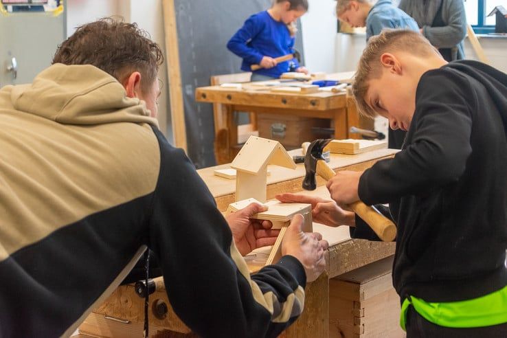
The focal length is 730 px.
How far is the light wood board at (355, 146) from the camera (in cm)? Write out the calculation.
Endpoints: (325, 147), (386, 146)
Real size ≈ 28.3 cm
Apparent size = √((386 - 325)² + (147 - 146)²) = 61 px
Depth = focal length · real size / apparent size = 730 · 28.3 / 61 = 338.7 cm
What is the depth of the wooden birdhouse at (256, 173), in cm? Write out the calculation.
Endpoints: (284, 147), (235, 200)
Real size ≈ 23.7 cm
Apparent size = √((284 - 235)² + (200 - 147)²) = 72 px
Depth = focal length · real size / apparent size = 730 · 23.7 / 72 = 240.3 cm
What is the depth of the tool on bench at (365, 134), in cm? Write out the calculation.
Endpoints: (349, 130), (385, 137)
Real size ≈ 25.2 cm
Apparent size = √((385 - 349)² + (137 - 130)²) = 37 px
Depth = focal length · real size / apparent size = 730 · 25.2 / 37 = 497.2 cm
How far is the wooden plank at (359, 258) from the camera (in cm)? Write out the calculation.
Endpoints: (326, 267), (395, 242)
Real size ≈ 22.8 cm
Apparent size = √((395 - 326)² + (267 - 242)²) = 73 px
Depth = focal length · real size / apparent size = 730 · 22.8 / 73 = 228.0 cm
